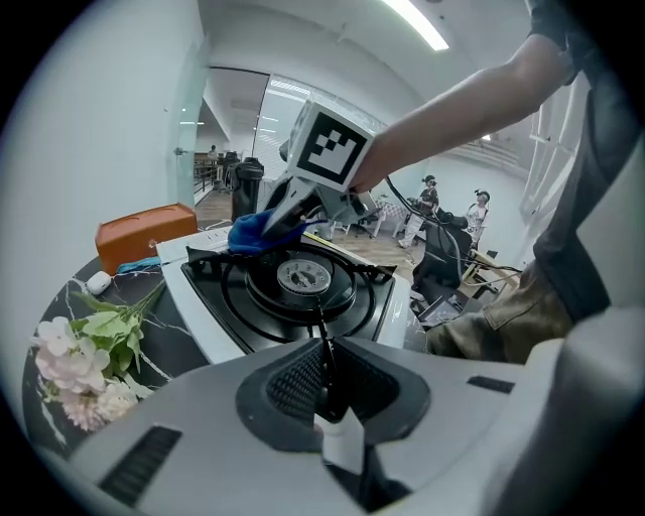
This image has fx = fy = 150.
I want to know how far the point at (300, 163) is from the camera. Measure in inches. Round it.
5
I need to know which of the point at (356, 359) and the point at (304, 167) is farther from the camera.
point at (304, 167)
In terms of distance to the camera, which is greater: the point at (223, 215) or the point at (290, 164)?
point at (223, 215)
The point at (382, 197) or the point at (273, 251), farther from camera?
point at (382, 197)
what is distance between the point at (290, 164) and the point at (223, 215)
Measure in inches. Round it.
120
